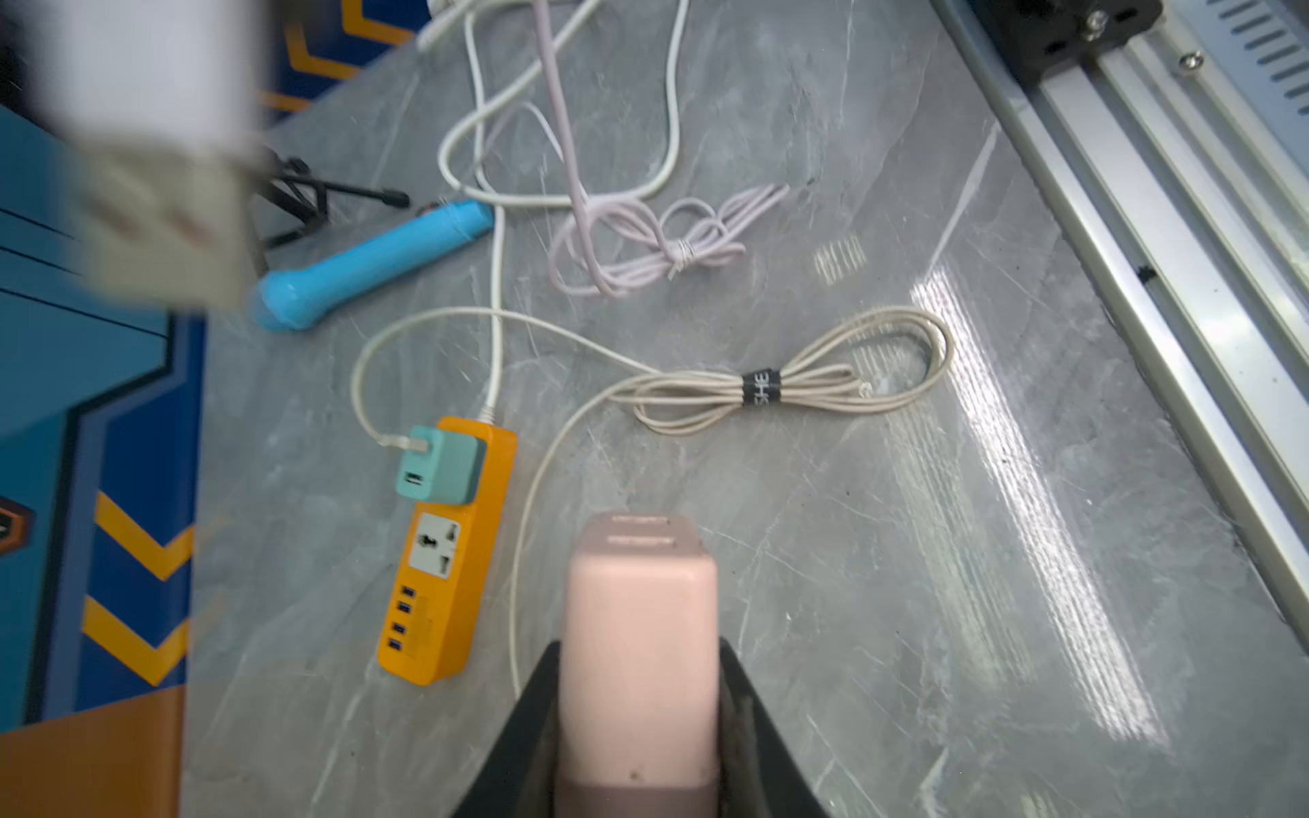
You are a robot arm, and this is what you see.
Which of the teal adapter located at column 438, row 475 and the blue tube located at column 297, row 296 is at the front, depth-wise?
Answer:
the teal adapter
Set the gripper width for the teal adapter located at column 438, row 475: how wide is it? In inches, please.
Answer:
roughly 1.8 inches
